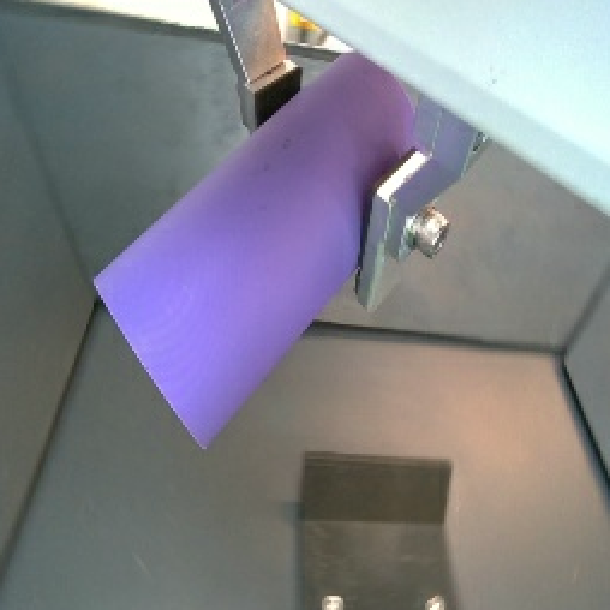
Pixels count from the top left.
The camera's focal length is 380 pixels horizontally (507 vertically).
Query: dist the surface at (282, 207) to the surface at (186, 114)? Roughly is fine.
Result: 292 millimetres.
Query: dist the surface at (166, 224) to the surface at (164, 421)? Roughly is fine.
Result: 239 millimetres.
Query: dist the surface at (94, 34) to the surface at (214, 577)? Roughly is fine.
Result: 374 millimetres.
Query: Find out if the surface at (104, 483) is farther than 140 millimetres from the camera
Result: Yes.
Query: quick q: the surface at (186, 114) under 700 millimetres from the cam?
Result: Yes.
Query: farther from camera: the surface at (214, 577) or the surface at (166, 224)?
Result: The surface at (214, 577).
Query: Please report the distance between the lens and the surface at (282, 207). Roughly is fine.
Result: 118 millimetres.
